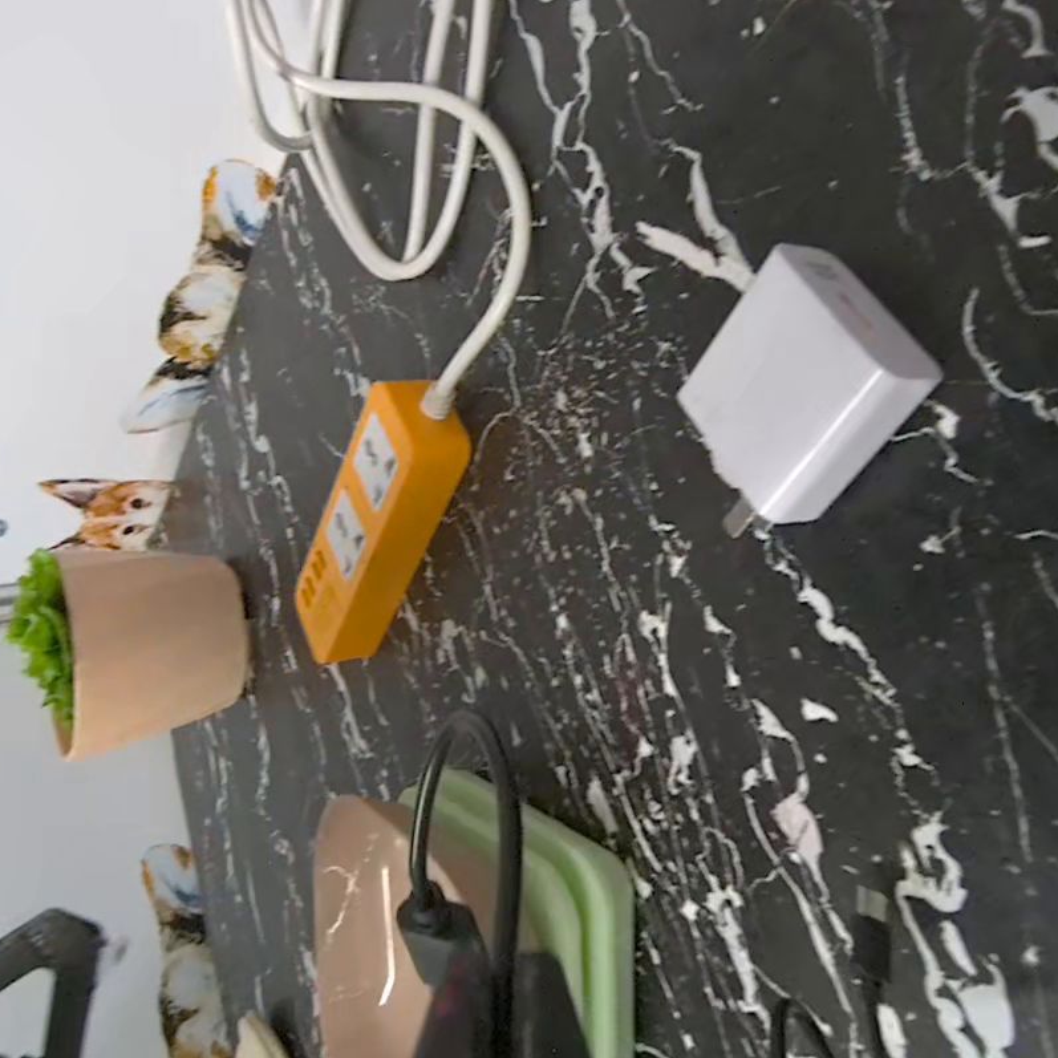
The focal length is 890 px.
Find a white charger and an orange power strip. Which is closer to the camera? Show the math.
White charger: pixel (813, 378), depth ≈ 22.6 cm
Orange power strip: pixel (406, 461), depth ≈ 39.5 cm
Depths: 22.6 < 39.5
Closer to the camera: white charger
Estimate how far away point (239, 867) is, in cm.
71.0
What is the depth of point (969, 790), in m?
0.23
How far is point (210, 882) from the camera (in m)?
0.77
